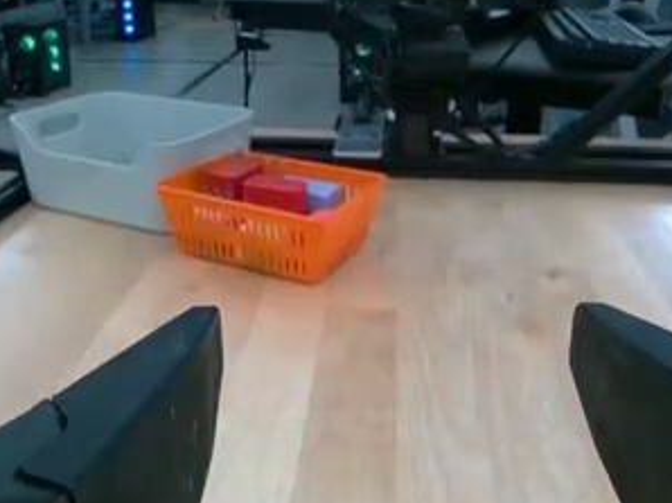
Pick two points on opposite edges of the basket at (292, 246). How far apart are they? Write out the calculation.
Actual span ≈ 15.8 cm
Edge pixels: (162, 195), (366, 232)
Span in pixels = √((366 - 162)² + (232 - 195)²) = 207 px
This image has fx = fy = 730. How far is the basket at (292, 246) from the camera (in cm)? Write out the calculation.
Distance = focal length · actual span / span in pixels = 730 · 15.8 / 207 = 55.7 cm
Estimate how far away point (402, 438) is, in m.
0.368
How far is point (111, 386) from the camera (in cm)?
7.8
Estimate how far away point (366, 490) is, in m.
0.333
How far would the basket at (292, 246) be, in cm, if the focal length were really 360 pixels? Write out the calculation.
Distance = focal length · actual span / span in pixels = 360 · 15.8 / 207 = 27.5 cm
